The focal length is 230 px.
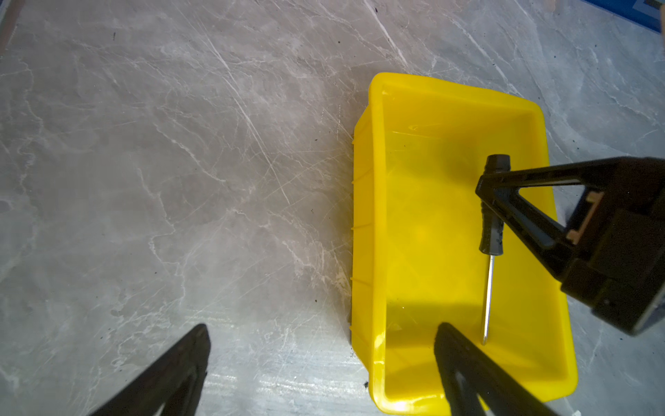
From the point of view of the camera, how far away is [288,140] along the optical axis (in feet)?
0.815

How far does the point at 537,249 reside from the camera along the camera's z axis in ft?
0.485

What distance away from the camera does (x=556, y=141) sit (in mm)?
333

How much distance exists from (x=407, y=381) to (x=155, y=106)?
316 mm

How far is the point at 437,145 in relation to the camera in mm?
282

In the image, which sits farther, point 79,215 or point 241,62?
point 241,62

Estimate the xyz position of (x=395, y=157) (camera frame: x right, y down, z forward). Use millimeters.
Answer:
(79, -50, 268)

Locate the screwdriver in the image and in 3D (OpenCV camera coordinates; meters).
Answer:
(490, 234), at (0.136, 0.023, 0.192)

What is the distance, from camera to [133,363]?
7.54 inches

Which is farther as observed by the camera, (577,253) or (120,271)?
(120,271)

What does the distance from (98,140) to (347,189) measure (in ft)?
0.777

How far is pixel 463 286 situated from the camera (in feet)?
0.850

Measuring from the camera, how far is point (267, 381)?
0.210 meters

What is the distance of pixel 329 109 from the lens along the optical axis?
264 mm

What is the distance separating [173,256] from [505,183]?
279 millimetres

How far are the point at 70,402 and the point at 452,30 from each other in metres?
0.546

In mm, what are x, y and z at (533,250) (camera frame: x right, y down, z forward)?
(133, 28, 148)

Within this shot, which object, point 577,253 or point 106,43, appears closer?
point 577,253
